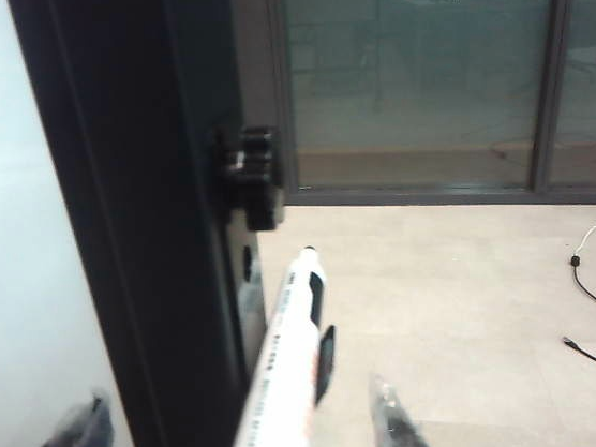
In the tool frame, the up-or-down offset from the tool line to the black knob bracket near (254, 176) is 3.9 cm up.
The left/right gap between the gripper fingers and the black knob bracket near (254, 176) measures 0.2 cm right.
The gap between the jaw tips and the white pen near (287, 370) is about 1.7 cm.
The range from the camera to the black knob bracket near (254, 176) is 9.5 cm.
